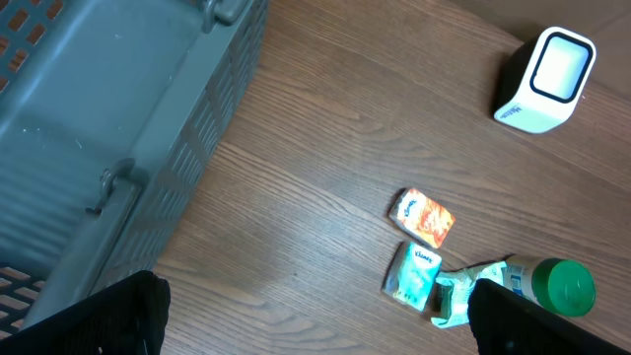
### How wide must the gripper open to fit around the snack bag @ (421,217)?
Approx. 5.3 centimeters

### How much does the snack bag @ (421,217) measure along its longest side?
Approx. 7.6 centimeters

### how far away is the grey basket @ (128,72) from the camera in this shot
Approx. 39.4 centimeters

### In the actual world, the white box-shaped scanner @ (546,70) is how far from the snack bag @ (421,217)?
Approx. 26.8 centimeters

